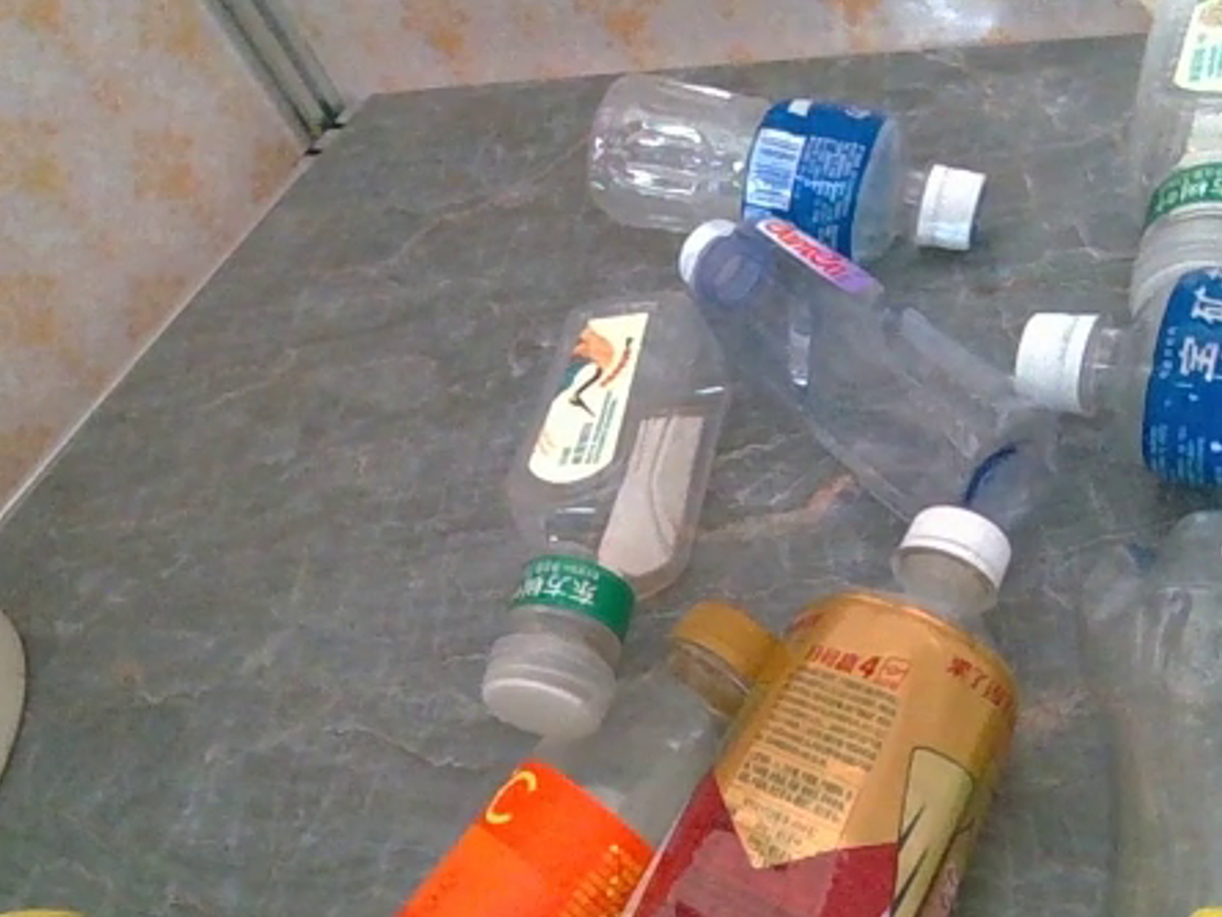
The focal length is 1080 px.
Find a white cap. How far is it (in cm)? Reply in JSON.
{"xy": [951, 193], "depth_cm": 41.4}
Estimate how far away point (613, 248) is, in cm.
52.6
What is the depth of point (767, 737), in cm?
26.6
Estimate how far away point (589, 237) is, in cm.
53.9
